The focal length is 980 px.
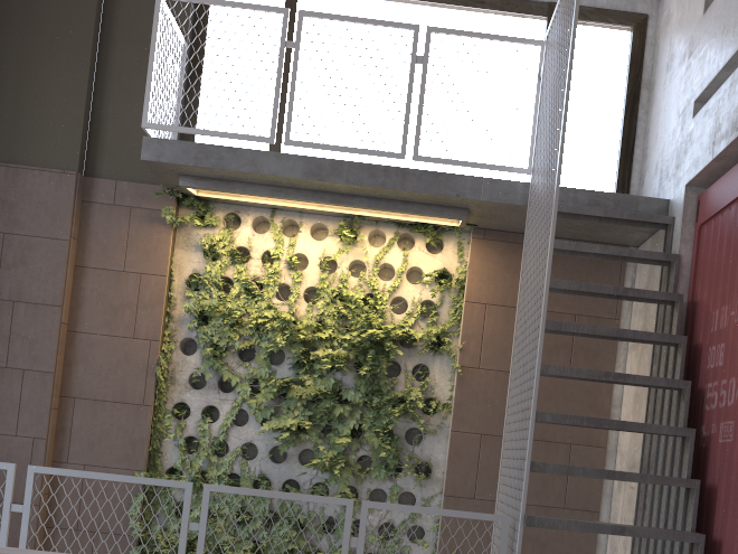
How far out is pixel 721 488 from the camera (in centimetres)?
520

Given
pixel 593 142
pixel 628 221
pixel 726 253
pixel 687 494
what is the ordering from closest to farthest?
pixel 687 494
pixel 726 253
pixel 628 221
pixel 593 142

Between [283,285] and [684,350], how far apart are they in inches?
132

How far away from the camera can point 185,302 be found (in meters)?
7.79

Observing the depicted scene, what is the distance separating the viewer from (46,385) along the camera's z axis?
7530 millimetres

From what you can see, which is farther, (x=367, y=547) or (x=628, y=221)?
(x=367, y=547)

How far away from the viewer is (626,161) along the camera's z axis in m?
7.96

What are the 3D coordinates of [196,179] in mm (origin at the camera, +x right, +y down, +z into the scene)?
(-1217, -667, 7283)

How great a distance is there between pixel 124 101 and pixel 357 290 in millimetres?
2288

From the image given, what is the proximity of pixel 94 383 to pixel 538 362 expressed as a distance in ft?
12.7

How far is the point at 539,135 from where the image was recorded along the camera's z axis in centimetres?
669

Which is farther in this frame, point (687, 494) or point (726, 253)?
point (726, 253)

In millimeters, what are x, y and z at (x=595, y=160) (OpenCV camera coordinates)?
(1816, -921, 8003)

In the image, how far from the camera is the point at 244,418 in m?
7.89

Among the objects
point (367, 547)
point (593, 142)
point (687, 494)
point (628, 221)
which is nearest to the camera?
point (687, 494)

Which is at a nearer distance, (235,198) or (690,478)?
(690,478)

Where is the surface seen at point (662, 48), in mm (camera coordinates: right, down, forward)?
(2276, -1744, 7836)

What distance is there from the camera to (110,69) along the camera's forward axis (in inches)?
318

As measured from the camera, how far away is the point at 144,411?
7595 millimetres

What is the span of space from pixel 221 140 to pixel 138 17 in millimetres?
1099

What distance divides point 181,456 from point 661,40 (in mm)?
4946

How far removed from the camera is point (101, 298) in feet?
25.4

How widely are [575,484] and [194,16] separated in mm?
4721
